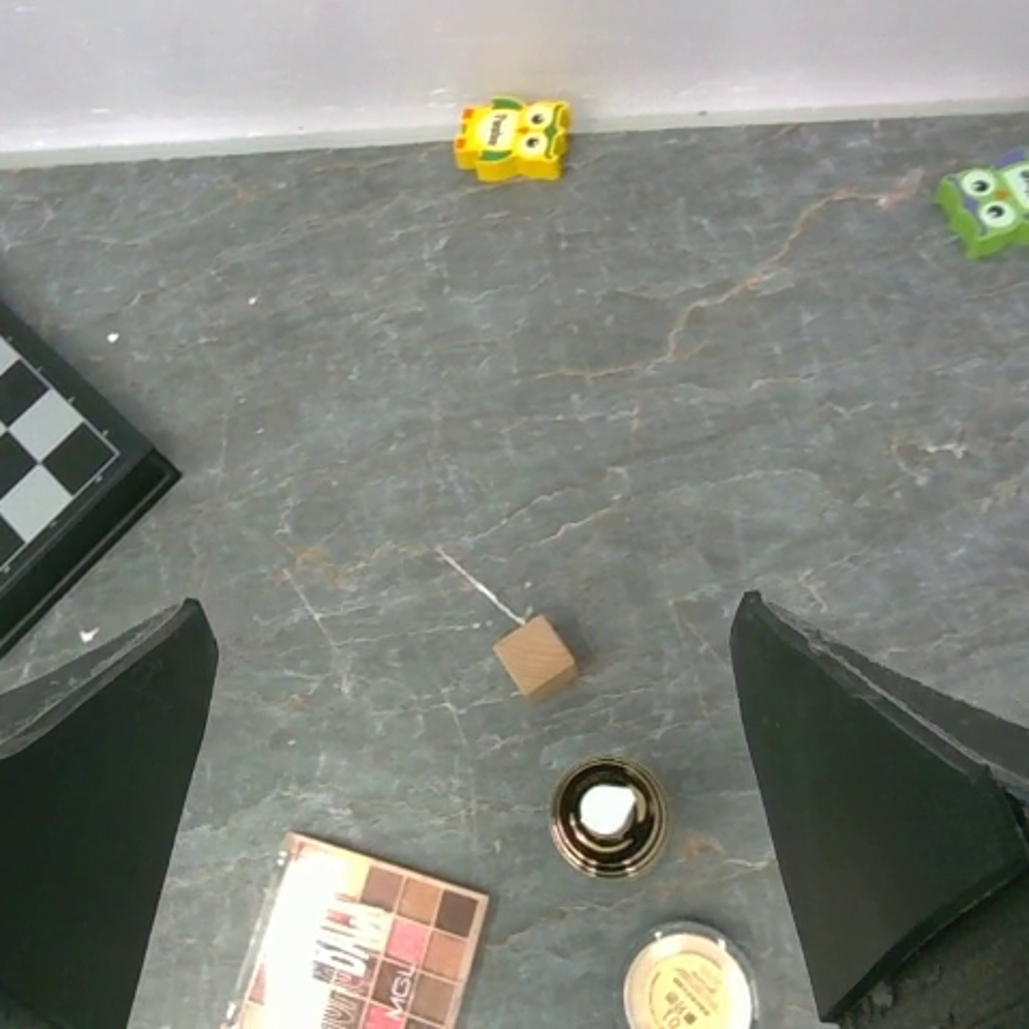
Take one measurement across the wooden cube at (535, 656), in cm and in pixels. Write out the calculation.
True span ~ 3.4 cm
Edge pixels: (517, 629), (556, 688)
Span in the image = sqrt((556 - 517)**2 + (688 - 629)**2) = 71 px
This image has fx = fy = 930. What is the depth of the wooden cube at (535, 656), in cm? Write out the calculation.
Depth = focal length * true span / span in the image = 930 * 3.4 / 71 = 44.5 cm
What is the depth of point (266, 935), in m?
0.451
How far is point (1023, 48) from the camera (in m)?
0.544
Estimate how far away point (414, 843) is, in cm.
45.8
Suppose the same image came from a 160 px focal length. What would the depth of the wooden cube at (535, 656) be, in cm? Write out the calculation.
Depth = focal length * true span / span in the image = 160 * 3.4 / 71 = 7.7 cm
